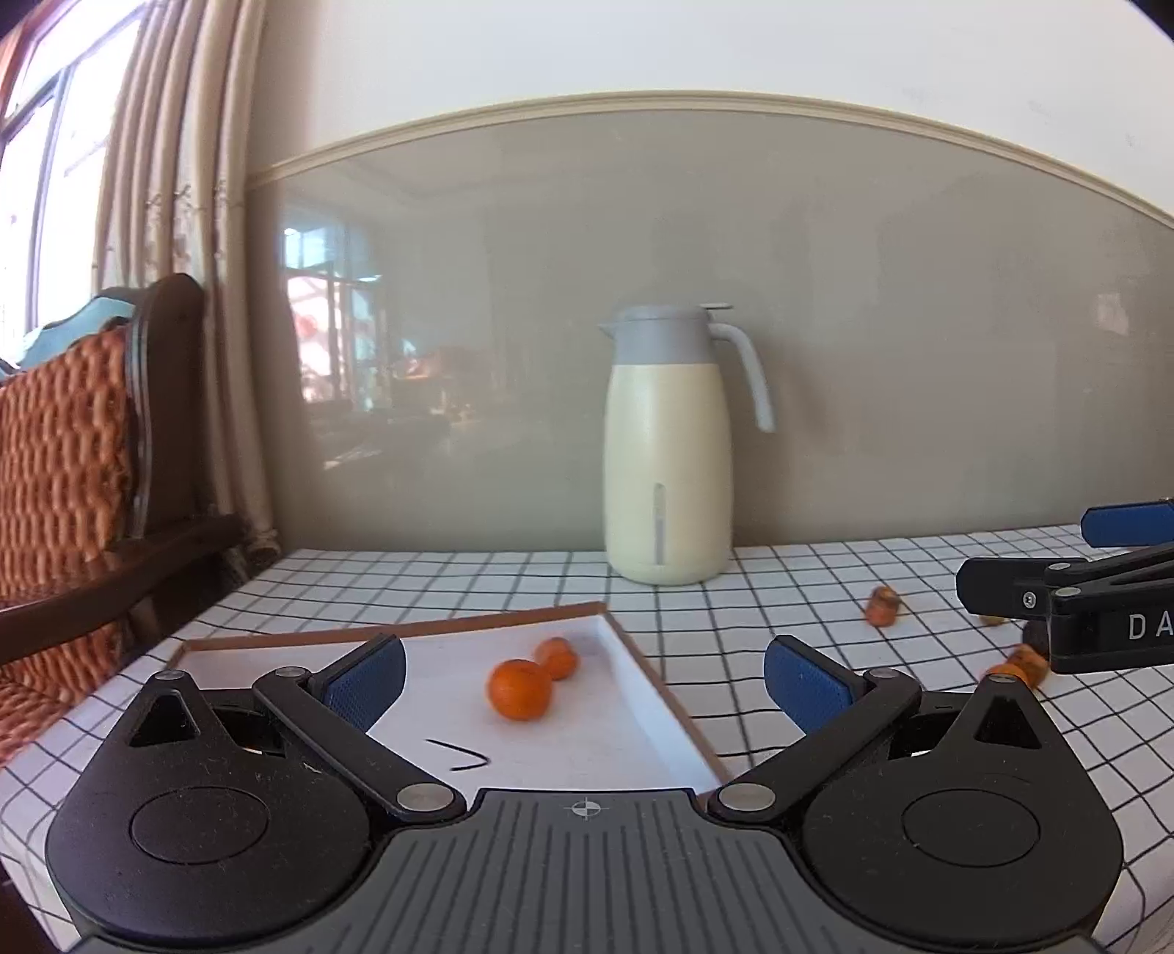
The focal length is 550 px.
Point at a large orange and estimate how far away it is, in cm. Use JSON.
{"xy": [519, 687], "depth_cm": 32.0}
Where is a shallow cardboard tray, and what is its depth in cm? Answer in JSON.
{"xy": [613, 730], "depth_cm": 31.9}
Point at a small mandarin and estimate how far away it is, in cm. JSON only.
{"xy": [556, 657], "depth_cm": 37.3}
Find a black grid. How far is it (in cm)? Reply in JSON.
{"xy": [706, 634], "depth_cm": 43.7}
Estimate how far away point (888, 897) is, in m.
0.039
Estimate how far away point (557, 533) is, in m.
0.679
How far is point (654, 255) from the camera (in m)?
0.589
